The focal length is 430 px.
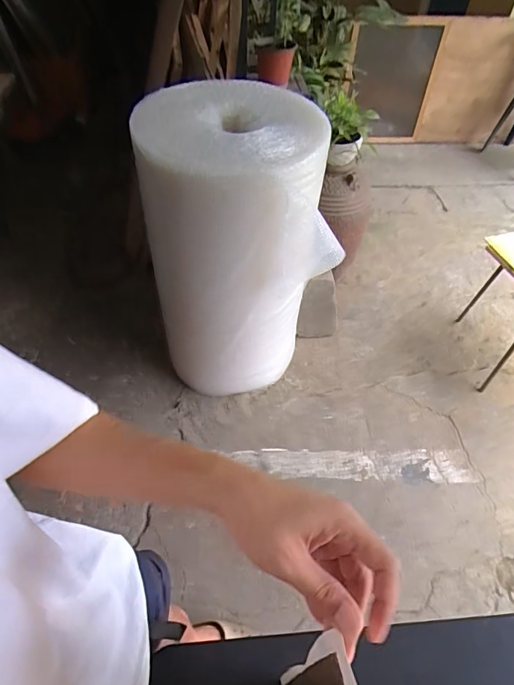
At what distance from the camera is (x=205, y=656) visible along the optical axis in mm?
603

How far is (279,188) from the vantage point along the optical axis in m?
1.024

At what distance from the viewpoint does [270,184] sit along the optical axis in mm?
1012

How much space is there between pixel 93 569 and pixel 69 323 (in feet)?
6.294

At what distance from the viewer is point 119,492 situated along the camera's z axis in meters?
0.362

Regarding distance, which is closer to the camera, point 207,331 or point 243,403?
point 207,331

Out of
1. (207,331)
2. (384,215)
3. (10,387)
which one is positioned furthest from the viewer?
(384,215)

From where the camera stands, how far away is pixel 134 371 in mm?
1842

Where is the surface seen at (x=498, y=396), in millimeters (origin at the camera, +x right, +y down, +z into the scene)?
(991, 220, 1775)

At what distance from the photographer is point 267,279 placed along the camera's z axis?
4.169 feet

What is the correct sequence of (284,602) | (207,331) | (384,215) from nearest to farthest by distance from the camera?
(284,602)
(207,331)
(384,215)

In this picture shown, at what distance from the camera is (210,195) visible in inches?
41.72

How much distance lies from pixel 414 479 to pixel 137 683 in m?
1.279

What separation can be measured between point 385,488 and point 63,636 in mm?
1285

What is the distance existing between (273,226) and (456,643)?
0.915 m

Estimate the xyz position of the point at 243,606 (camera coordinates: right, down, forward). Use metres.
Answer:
(-0.040, 0.756, 1.234)

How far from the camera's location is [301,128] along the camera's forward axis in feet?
3.917

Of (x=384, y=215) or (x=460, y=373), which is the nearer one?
(x=460, y=373)

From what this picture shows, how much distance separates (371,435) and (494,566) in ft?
1.767

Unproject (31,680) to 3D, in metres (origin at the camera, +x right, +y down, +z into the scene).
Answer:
(-0.164, 0.245, 0.310)

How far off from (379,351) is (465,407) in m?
0.410

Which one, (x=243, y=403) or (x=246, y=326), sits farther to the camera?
(x=243, y=403)

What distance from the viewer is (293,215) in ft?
3.529
